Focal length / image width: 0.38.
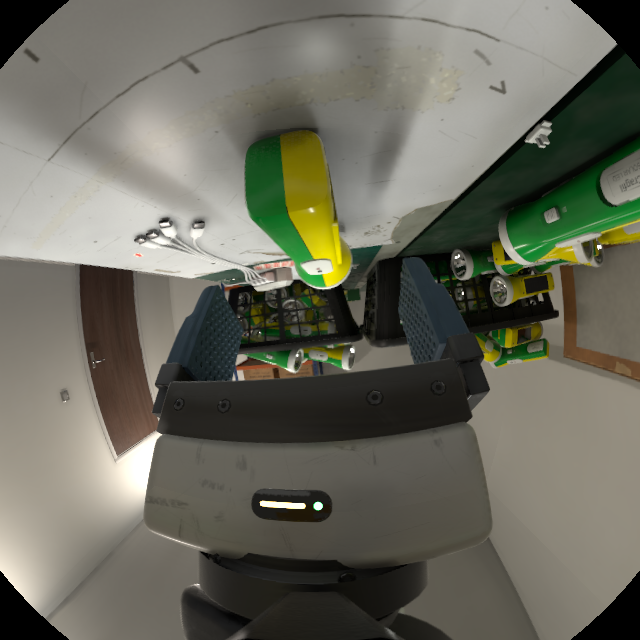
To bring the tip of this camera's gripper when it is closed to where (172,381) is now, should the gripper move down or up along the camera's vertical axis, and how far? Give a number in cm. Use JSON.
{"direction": "down", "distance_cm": 3.6}

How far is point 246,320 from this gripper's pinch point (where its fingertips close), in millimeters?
490

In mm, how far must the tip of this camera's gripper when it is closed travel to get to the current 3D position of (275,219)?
55

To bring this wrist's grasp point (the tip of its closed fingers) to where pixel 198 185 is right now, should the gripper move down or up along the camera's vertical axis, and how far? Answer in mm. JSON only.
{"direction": "up", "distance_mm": 61}

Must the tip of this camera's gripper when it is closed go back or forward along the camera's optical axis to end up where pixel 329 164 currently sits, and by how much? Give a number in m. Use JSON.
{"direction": "back", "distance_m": 0.019}

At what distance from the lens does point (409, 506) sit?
0.040 m

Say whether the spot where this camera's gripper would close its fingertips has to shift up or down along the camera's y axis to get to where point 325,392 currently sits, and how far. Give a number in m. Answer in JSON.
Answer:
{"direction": "down", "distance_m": 0.032}

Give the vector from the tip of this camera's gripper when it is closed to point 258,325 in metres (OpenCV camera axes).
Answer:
(-0.164, 0.027, 0.522)

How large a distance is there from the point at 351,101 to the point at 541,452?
1614 mm

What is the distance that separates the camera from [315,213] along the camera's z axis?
3.23 inches

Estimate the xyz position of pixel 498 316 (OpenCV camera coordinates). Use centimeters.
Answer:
(35.2, -0.7, 39.5)

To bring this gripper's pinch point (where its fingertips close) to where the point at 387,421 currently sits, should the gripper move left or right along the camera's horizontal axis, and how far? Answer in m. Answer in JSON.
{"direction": "right", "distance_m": 0.021}

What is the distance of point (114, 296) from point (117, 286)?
12.4 centimetres

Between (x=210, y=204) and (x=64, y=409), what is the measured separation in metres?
2.455

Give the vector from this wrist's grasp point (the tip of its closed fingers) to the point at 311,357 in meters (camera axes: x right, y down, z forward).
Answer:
(-0.016, 0.100, 0.438)

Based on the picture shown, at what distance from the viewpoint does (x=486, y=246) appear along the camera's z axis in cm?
37.1

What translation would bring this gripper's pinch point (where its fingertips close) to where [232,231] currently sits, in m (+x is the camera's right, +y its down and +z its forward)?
(-0.072, -0.064, 0.062)

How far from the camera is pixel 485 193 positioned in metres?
0.147

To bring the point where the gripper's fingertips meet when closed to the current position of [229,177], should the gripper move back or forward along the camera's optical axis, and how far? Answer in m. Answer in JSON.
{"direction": "back", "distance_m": 0.022}

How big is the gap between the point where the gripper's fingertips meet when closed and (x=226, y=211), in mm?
90
